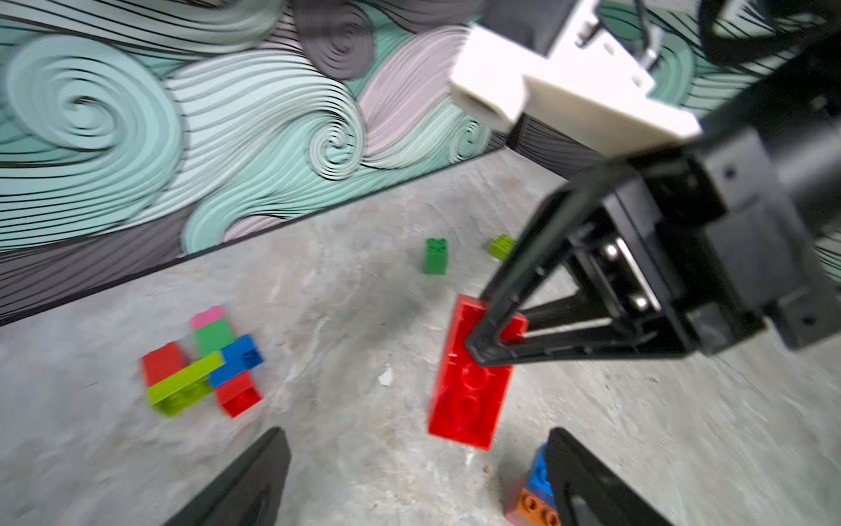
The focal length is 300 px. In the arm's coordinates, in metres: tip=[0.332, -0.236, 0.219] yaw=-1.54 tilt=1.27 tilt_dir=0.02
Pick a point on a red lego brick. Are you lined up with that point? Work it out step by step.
Red lego brick: at (468, 386)
Where the gripper would land if lowered vertically: below the picture
Gap right in the picture: about 0.028 m
Gap up in the picture: about 0.033 m
Picture right, in the arm's axes = (cos(yaw), sin(yaw)) = (cos(-1.54), sin(-1.54)) = (0.031, -1.000)
Picture up, in the arm's axes = (-sin(yaw), cos(yaw)) = (1.000, 0.031)
Move = gap right * picture right + gap up * picture up = 0.028 * (0.031, -1.000) + 0.033 * (1.000, 0.031) = (0.034, -0.027) m
Goal = tip + move = (0.332, -0.236) + (0.034, -0.027) = (0.366, -0.263) m
Length of the move = sqrt(0.034^2 + (-0.027)^2) = 0.043 m
Lined up (within 0.02 m)? 0.043 >= 0.02, so no
